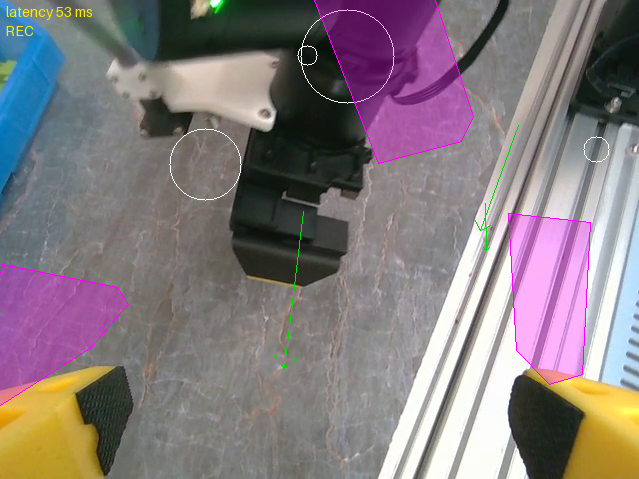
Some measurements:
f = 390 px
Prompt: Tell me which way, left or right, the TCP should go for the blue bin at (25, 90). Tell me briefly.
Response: Going by the photo, left.

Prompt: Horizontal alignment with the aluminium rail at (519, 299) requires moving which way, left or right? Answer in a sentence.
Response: The answer is right.

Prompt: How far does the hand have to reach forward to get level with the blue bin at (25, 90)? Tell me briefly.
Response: Estimated 0.330 meters.

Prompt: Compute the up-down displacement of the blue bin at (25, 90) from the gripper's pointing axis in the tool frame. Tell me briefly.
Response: About 0.039 meters up.

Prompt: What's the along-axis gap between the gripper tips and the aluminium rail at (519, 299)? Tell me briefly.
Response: 0.197 meters from the fingertips.

